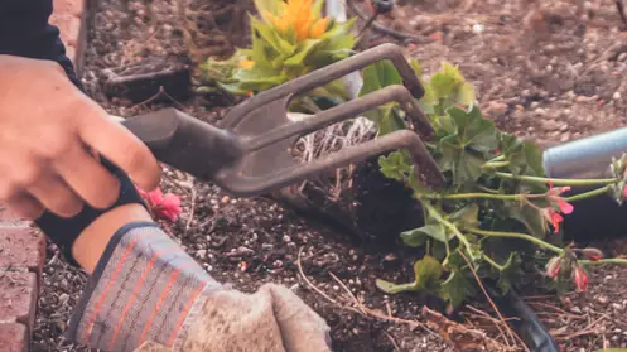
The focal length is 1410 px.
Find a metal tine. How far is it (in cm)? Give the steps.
Location: (332, 76)
Edges: (226, 116), (405, 61)
Apparent size = √((405 − 226)² + (116 − 61)²) = 187 px
True size ≈ 11.1 cm
Distance = focal length × true size / apparent size = 1410 × 11.1 / 187 = 83.7 cm
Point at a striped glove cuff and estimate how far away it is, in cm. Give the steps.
Location: (140, 294)
Edges: (80, 343), (188, 255)
Apparent size = √((188 − 80)² + (343 − 255)²) = 139 px
True size ≈ 8.3 cm
Distance = focal length × true size / apparent size = 1410 × 8.3 / 139 = 84.2 cm
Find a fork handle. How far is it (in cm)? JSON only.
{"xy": [159, 139], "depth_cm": 73.8}
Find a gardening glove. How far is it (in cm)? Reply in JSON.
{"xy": [227, 342], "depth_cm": 79.1}
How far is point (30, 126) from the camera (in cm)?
70.8
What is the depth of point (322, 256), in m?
1.010
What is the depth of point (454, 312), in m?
0.964
